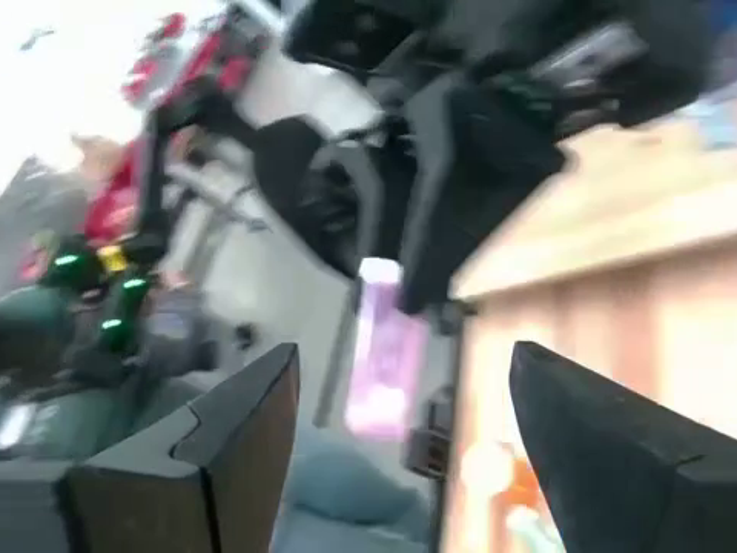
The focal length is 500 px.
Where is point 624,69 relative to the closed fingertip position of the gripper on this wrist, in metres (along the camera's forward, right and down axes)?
(0.044, 0.070, -0.083)

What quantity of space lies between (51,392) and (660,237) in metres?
0.719

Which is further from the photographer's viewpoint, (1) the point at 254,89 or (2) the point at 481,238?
(1) the point at 254,89

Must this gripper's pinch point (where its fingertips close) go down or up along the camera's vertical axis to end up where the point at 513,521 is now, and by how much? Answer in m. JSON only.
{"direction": "down", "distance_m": 0.220}

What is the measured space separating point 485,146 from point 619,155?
0.468 m

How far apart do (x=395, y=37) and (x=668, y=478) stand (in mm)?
191

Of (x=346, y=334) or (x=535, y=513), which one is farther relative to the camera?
(x=346, y=334)

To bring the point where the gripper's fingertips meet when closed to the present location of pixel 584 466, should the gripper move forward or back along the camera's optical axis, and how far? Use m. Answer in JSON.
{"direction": "back", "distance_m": 0.034}

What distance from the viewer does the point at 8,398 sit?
0.611 metres

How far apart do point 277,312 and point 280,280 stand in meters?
0.309

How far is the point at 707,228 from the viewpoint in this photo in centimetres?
44.5

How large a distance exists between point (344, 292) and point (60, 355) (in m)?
2.051

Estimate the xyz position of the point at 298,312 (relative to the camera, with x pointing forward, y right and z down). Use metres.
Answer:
(2.957, -0.418, 0.216)

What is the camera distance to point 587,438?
0.075 meters

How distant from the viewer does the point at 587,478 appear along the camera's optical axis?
0.075m

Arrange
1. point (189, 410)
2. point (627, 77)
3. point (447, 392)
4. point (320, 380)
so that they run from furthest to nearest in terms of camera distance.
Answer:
1. point (320, 380)
2. point (447, 392)
3. point (627, 77)
4. point (189, 410)

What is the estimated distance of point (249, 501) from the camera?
0.074m

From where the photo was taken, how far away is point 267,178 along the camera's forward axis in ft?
5.477

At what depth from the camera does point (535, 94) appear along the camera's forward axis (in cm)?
16.7

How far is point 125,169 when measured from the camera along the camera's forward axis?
3.238m

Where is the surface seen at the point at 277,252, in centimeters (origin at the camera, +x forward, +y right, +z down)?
(368.1, -68.0, -17.6)

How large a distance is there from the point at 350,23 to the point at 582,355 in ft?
1.454

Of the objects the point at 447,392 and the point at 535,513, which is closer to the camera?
the point at 535,513

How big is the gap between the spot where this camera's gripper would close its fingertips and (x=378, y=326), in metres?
0.071

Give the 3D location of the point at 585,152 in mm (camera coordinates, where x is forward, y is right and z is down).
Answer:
(606, 263, -150)

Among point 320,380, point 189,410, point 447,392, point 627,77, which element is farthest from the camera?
point 320,380

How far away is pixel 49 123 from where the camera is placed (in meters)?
3.686
